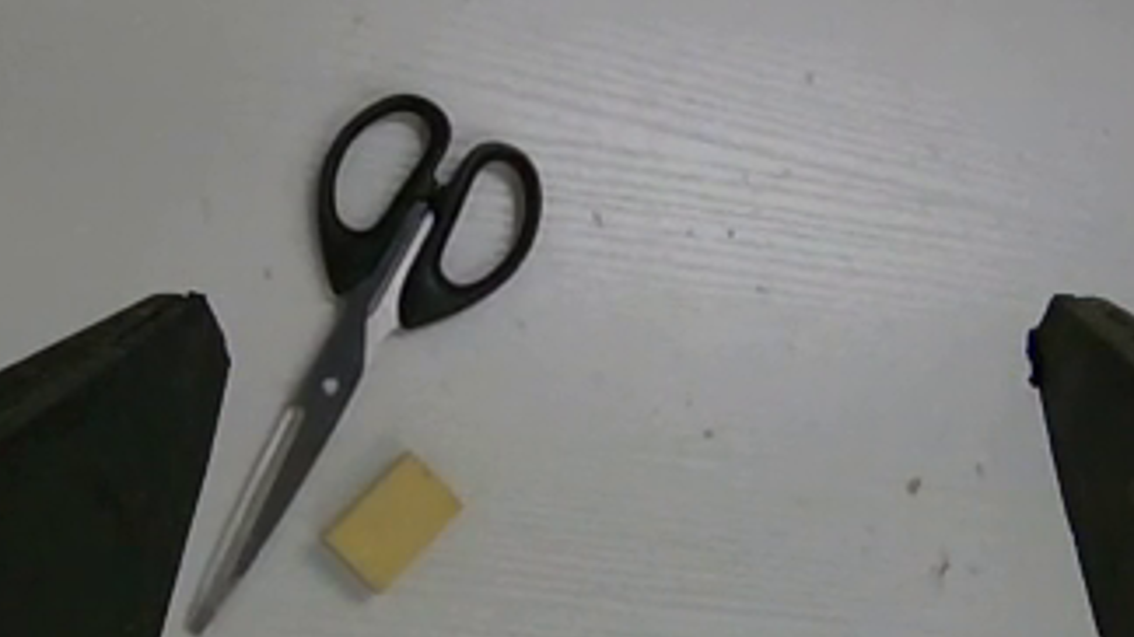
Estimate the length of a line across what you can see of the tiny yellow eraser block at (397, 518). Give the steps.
True size ≈ 3.3 cm
Edges: (350, 566), (439, 477)
Size in the image = √((439 − 350)² + (566 − 477)²) = 126 px
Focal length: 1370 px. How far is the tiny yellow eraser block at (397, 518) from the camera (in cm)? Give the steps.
Depth = focal length × true size ÷ size in the image = 1370 × 3.3 ÷ 126 = 35.9 cm
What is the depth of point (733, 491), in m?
0.414
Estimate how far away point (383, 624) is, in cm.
37.3
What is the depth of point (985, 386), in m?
0.450
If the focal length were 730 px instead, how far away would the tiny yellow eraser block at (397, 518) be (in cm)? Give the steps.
Depth = focal length × true size ÷ size in the image = 730 × 3.3 ÷ 126 = 19.1 cm
